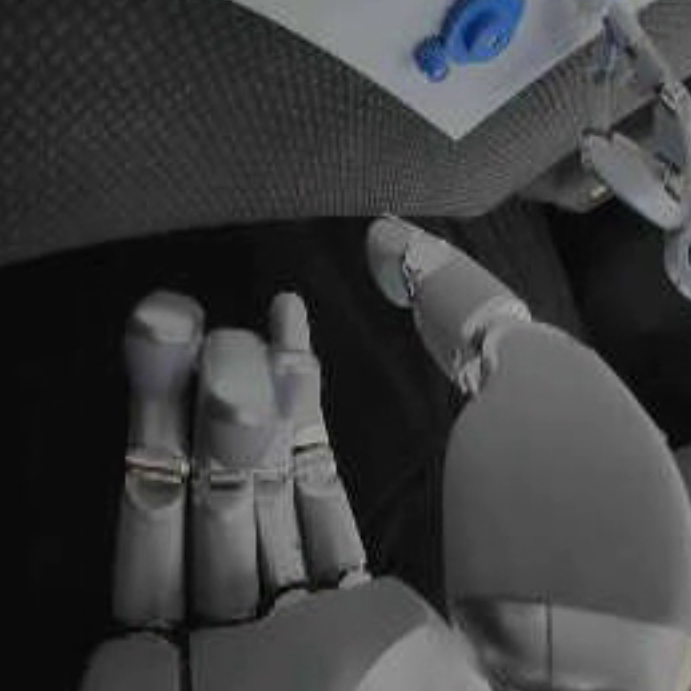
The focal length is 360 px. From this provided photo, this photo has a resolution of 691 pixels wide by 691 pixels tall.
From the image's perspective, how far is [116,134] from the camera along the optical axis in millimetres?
164

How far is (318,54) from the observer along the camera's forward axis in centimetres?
19.1

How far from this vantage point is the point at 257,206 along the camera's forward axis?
0.315 m

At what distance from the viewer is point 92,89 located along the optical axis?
0.132 meters

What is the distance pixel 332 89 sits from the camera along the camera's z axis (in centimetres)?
22.4

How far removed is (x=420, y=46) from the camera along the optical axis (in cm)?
20.8

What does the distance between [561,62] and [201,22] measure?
0.345m

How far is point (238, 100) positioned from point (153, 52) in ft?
0.210

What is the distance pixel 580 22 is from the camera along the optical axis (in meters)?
0.225

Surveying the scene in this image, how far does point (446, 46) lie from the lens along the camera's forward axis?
0.198 m

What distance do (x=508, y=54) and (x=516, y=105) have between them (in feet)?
0.375

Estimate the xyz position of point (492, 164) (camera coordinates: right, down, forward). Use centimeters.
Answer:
(21.9, -22.5, 49.0)

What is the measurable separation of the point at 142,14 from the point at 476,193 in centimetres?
57.8

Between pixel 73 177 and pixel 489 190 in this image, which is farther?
pixel 489 190

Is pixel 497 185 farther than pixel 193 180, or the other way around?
pixel 497 185

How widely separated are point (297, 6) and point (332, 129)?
119mm

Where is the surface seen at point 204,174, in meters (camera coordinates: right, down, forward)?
(-0.102, -0.099, 0.238)

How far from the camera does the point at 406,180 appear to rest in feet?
1.378

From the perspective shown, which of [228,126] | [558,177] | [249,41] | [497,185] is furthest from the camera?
[558,177]

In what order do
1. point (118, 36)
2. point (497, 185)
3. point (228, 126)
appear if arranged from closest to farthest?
point (118, 36) < point (228, 126) < point (497, 185)

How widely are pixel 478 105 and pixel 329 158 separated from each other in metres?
0.157

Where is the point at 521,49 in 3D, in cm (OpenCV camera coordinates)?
(14.5, -20.6, 24.4)

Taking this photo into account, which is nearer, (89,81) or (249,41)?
(89,81)
